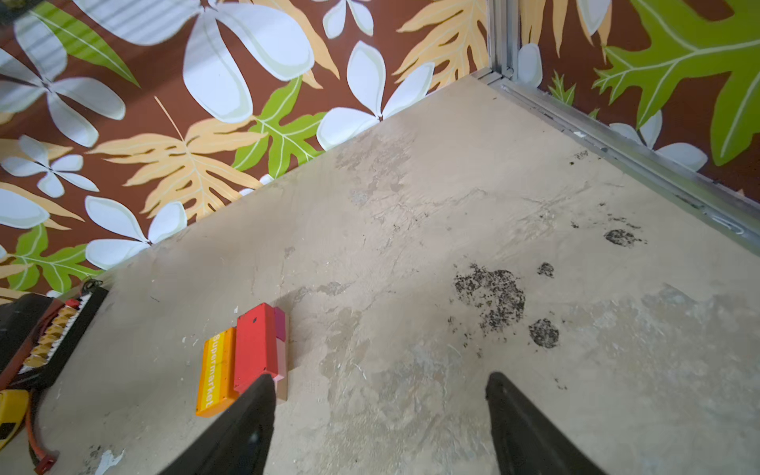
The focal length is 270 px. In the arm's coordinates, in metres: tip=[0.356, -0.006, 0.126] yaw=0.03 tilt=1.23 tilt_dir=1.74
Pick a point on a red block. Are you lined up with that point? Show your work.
Red block: pixel (257, 325)
Going straight down, the gripper lands at: (441, 436)
Gap right in the picture ≈ -0.135 m
Gap up in the picture ≈ 0.075 m
Picture right, in the arm's axes = (cos(yaw), sin(yaw)) = (cos(0.03), sin(0.03)) = (1.000, 0.030)
Picture up, in the arm's axes = (-sin(yaw), cos(yaw)) = (-0.030, 1.000)
Move = gap right × picture right + gap up × picture up = -0.135 × (1.000, 0.030) + 0.075 × (-0.030, 1.000) = (-0.137, 0.071) m
Goal = tip + move = (0.356, -0.006) + (-0.137, 0.071) = (0.219, 0.065) m
Length of the move = √((-0.137)² + 0.071²) = 0.154 m
Lined up (within 0.02 m)? 0.154 ≥ 0.02, so no
